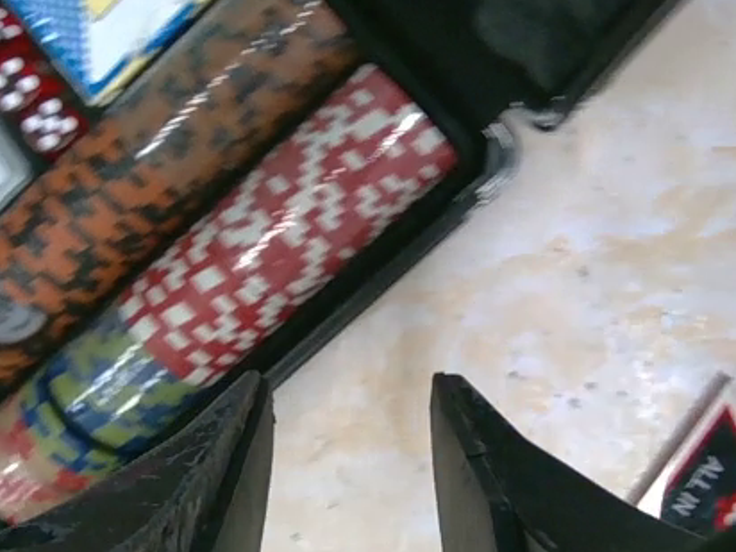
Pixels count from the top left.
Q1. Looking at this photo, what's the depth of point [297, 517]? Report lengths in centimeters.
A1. The range from the camera to point [297, 517] is 26.7 cm.

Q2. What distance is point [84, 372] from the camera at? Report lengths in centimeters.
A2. The camera sees point [84, 372] at a depth of 22.7 cm.

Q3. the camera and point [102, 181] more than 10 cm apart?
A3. Yes

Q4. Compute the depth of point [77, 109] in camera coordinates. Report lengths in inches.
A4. In camera coordinates, point [77, 109] has a depth of 9.8 in.

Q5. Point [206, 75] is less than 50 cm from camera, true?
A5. Yes

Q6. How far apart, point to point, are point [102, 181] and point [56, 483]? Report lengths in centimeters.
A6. Between point [102, 181] and point [56, 483], the distance is 9.1 cm.

